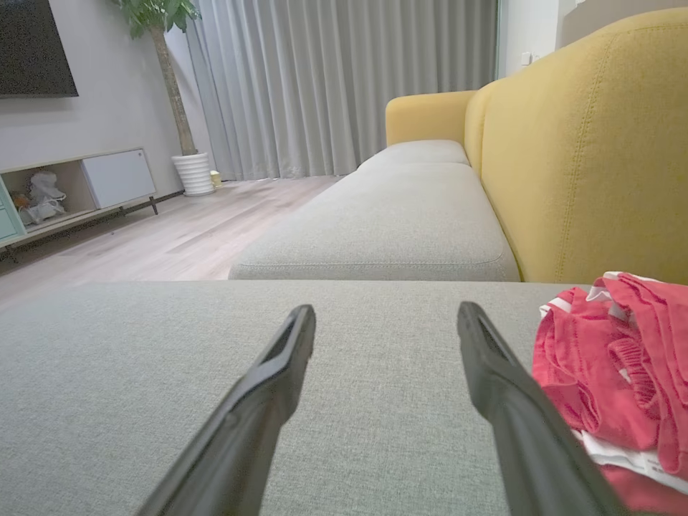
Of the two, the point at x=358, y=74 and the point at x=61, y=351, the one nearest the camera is the point at x=61, y=351.
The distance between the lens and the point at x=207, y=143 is 13.7 feet.
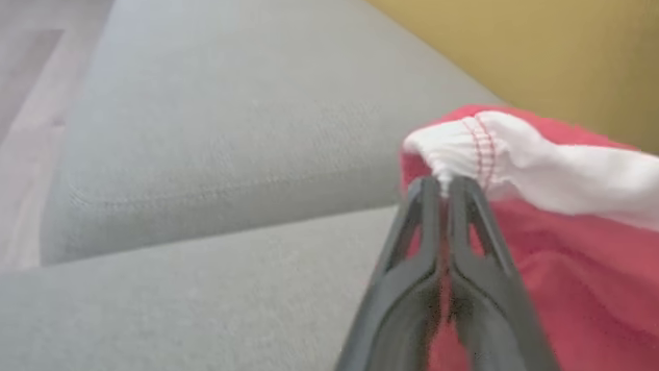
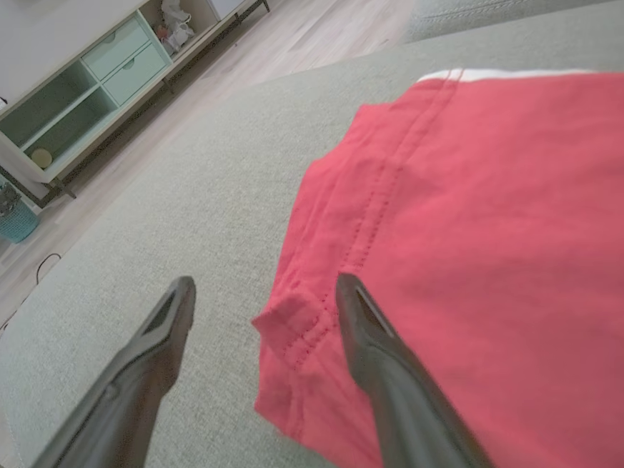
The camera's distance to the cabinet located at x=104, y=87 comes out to 5.8 feet.
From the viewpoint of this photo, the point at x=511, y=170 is 0.4 feet away.
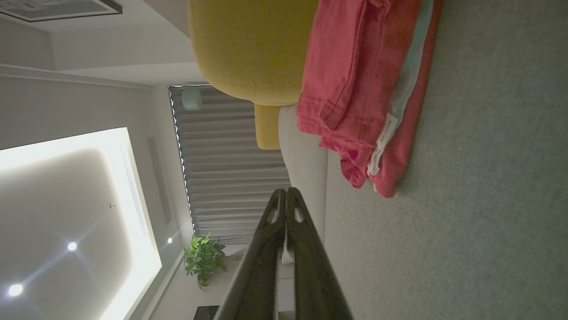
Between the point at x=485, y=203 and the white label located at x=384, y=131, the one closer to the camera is the point at x=485, y=203.
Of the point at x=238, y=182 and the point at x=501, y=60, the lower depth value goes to the point at x=501, y=60.
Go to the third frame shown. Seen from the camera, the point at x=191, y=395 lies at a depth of 0.5 feet.
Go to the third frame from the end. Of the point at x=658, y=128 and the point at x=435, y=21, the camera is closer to the point at x=658, y=128.
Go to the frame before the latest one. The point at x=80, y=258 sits 1.1 feet from the camera.
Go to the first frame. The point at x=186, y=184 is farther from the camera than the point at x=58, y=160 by 4.4 feet.
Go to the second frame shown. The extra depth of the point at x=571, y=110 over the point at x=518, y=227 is 1.7 feet.
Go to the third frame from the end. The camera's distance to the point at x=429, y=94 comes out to 2.2 feet.
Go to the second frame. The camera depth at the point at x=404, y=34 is 3.1 feet.
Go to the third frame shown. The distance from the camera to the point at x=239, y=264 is 0.7 feet.
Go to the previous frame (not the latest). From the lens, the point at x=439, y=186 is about 0.4 feet away.
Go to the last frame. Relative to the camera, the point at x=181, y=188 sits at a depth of 13.2 feet.
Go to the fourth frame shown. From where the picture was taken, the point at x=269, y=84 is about 1.7 feet away.
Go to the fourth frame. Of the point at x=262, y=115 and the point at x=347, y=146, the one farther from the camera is the point at x=262, y=115.
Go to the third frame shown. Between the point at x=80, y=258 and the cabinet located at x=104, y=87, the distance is 6.0 feet.
